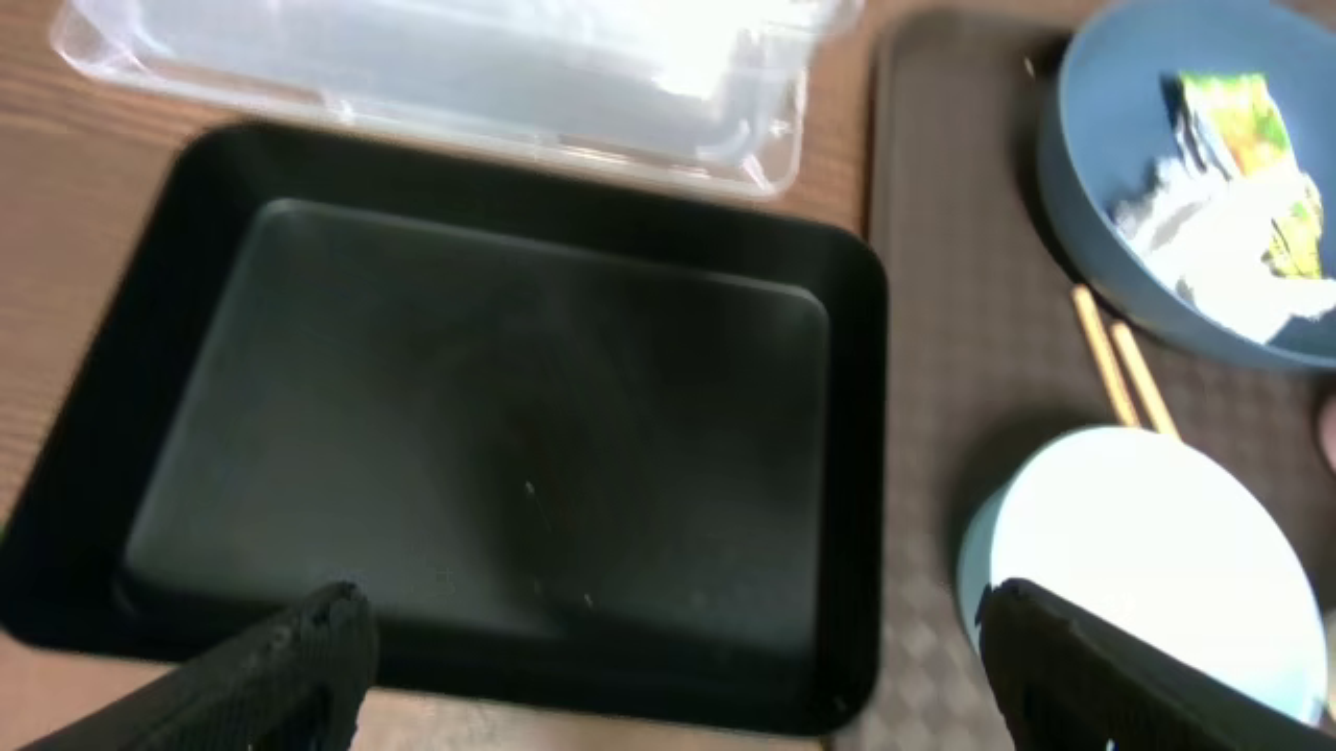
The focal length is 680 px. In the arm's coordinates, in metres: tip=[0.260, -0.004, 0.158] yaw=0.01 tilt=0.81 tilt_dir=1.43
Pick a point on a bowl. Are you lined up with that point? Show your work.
Bowl: at (1153, 38)
Going straight down, the gripper lands at: (597, 615)
Gap right in the picture: about 0.272 m
Gap up in the picture: about 0.283 m
Picture right, in the arm's axes = (cos(yaw), sin(yaw)) = (cos(0.01), sin(0.01)) = (1.000, 0.010)
Picture up, in the arm's axes = (-sin(yaw), cos(yaw)) = (-0.010, 1.000)
Move = gap right * picture right + gap up * picture up = 0.272 * (1.000, 0.010) + 0.283 * (-0.010, 1.000) = (0.269, 0.286) m
New position = tip + move = (0.260, -0.004) + (0.269, 0.286) = (0.529, 0.282) m
Distance to move = sqrt(0.269^2 + 0.286^2) = 0.393 m
Lined up (within 0.02 m)? 0.393 >= 0.02, so no
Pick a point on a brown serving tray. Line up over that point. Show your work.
Brown serving tray: at (994, 378)
Going straight down, the gripper lands at: (597, 615)
Gap right in the picture: about 0.173 m
Gap up in the picture: about 0.102 m
Picture right, in the arm's axes = (cos(yaw), sin(yaw)) = (cos(0.01), sin(0.01)) = (1.000, 0.010)
Picture up, in the arm's axes = (-sin(yaw), cos(yaw)) = (-0.010, 1.000)
Move = gap right * picture right + gap up * picture up = 0.173 * (1.000, 0.010) + 0.102 * (-0.010, 1.000) = (0.172, 0.104) m
New position = tip + move = (0.260, -0.004) + (0.172, 0.104) = (0.432, 0.100) m
Distance to move = sqrt(0.172^2 + 0.104^2) = 0.201 m
Lined up to begin with (within 0.02 m)? 0.201 >= 0.02, so no
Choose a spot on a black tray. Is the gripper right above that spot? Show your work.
Black tray: at (485, 389)
Going straight down, the gripper lands at: (597, 615)
Gap right in the picture: about -0.048 m
Gap up in the picture: about 0.085 m
Picture right, in the arm's axes = (cos(yaw), sin(yaw)) = (cos(0.01), sin(0.01)) = (1.000, 0.010)
Picture up, in the arm's axes = (-sin(yaw), cos(yaw)) = (-0.010, 1.000)
Move = gap right * picture right + gap up * picture up = -0.048 * (1.000, 0.010) + 0.085 * (-0.010, 1.000) = (-0.049, 0.085) m
New position = tip + move = (0.260, -0.004) + (-0.049, 0.085) = (0.211, 0.081) m
Distance to move = sqrt((-0.049)^2 + 0.085^2) = 0.098 m
Lined up (within 0.02 m)? 0.098 >= 0.02, so no
